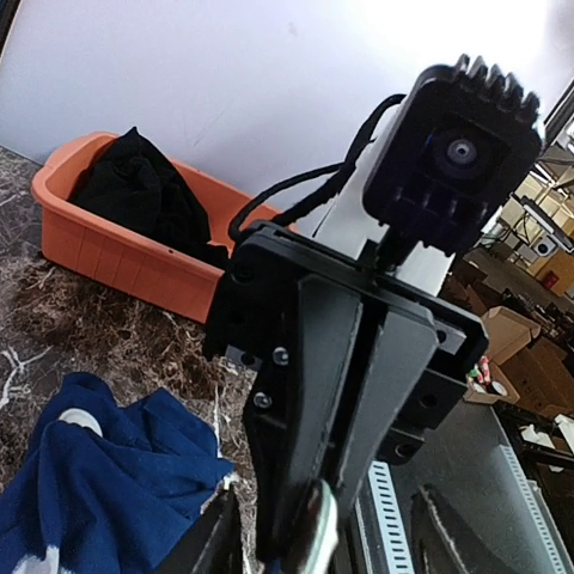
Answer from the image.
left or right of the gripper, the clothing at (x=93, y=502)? left
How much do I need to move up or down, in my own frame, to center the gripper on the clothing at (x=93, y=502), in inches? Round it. 6 down
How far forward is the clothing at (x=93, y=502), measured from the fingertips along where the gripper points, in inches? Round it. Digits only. 3
